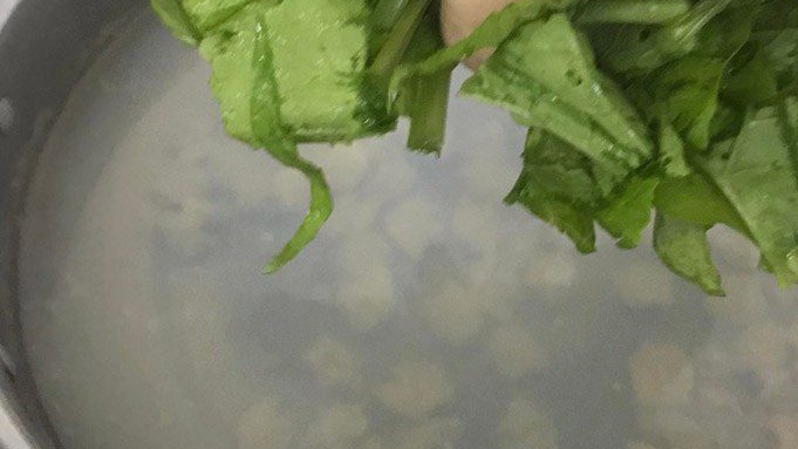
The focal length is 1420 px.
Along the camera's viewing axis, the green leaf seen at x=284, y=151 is thirty-one centimetres out.
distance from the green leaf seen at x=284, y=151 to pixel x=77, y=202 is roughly fifteen centimetres
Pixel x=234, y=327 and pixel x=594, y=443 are eleven centimetres apart.
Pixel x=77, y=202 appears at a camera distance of forty-four centimetres.
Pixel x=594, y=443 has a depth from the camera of thirty-nine centimetres.
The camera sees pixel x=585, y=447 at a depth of thirty-nine centimetres.
